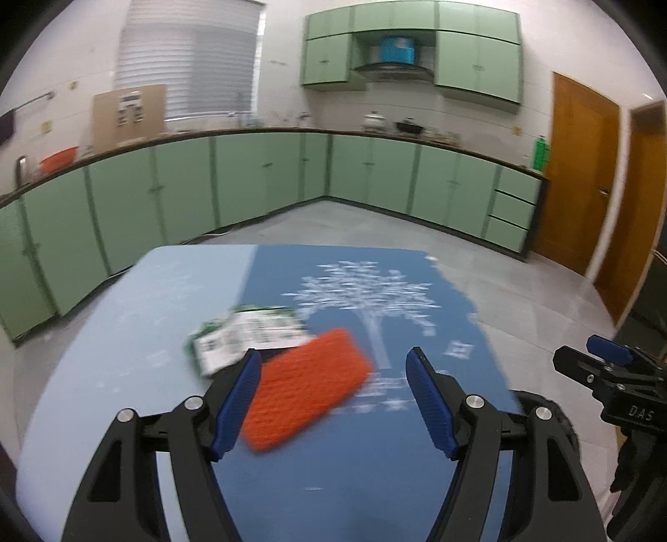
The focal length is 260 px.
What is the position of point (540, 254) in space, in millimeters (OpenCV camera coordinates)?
(2145, -309, 2003)

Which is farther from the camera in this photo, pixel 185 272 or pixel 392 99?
pixel 392 99

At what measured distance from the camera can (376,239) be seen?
6.006ft

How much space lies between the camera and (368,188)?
7.725 feet

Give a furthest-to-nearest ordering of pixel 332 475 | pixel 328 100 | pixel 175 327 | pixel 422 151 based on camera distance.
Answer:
1. pixel 328 100
2. pixel 422 151
3. pixel 175 327
4. pixel 332 475

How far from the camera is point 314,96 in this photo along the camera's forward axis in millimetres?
2498

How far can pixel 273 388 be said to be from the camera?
19.5cm

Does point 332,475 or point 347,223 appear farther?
point 347,223

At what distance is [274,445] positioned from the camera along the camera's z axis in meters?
0.172

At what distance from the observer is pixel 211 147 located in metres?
1.376

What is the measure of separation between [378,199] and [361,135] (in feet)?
2.147

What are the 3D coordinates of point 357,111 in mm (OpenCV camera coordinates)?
(269, -2012, 2481)

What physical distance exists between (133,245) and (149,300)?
1.313 meters

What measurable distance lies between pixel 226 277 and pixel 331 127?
10.046ft

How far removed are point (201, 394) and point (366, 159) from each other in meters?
2.442

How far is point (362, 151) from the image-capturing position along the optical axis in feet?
7.266

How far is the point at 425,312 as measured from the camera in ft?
1.083

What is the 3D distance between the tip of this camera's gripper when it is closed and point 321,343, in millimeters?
102

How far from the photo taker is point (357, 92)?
236.0cm

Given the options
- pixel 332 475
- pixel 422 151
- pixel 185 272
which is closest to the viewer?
pixel 332 475

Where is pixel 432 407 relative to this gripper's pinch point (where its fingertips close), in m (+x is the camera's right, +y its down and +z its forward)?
(0.036, 0.010, -0.050)

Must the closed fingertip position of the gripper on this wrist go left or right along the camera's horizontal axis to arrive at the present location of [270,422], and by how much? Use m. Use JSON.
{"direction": "left", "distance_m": 0.049}

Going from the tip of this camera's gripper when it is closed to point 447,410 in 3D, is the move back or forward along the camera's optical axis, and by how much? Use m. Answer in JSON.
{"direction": "back", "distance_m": 0.059}

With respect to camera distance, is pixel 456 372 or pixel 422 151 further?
pixel 422 151

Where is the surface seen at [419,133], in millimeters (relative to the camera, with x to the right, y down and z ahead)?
(808, -1421, 2015)

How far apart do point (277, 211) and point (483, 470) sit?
7.872ft

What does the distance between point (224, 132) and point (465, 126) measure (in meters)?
2.195
